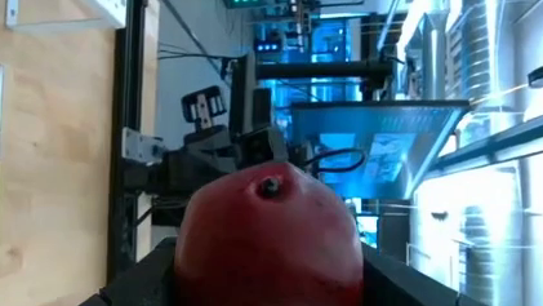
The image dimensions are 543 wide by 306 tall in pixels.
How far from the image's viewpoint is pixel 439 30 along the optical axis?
5356 mm

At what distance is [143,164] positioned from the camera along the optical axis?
2.400 feet

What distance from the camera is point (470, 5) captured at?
472.5 centimetres

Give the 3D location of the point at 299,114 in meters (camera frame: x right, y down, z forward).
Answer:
(0.071, -0.101, 1.130)

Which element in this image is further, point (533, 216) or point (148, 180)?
point (533, 216)

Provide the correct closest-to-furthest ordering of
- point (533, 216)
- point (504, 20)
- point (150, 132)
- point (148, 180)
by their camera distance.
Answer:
point (148, 180)
point (150, 132)
point (533, 216)
point (504, 20)

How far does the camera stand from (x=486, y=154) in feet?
10.761

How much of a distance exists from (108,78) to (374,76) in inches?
32.96

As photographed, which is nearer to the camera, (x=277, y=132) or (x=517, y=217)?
(x=277, y=132)

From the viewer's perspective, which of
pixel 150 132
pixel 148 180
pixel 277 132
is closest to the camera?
pixel 277 132

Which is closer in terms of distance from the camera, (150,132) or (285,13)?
(150,132)

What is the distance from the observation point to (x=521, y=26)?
13.867ft

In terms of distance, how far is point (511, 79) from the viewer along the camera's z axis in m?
4.347

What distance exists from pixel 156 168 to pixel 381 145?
0.759 m

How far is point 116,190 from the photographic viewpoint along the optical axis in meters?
0.671

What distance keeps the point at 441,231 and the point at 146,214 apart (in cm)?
460.8

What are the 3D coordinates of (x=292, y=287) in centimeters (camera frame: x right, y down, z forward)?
(0.4, 2.6, 8.1)

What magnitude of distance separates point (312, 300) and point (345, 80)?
1266mm

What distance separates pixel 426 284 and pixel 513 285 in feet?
14.683

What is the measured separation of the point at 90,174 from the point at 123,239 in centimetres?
12.6

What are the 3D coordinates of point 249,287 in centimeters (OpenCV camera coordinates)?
(-0.4, 2.6, 8.1)

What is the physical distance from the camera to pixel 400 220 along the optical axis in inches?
207.61

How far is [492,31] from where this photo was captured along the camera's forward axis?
14.535 feet
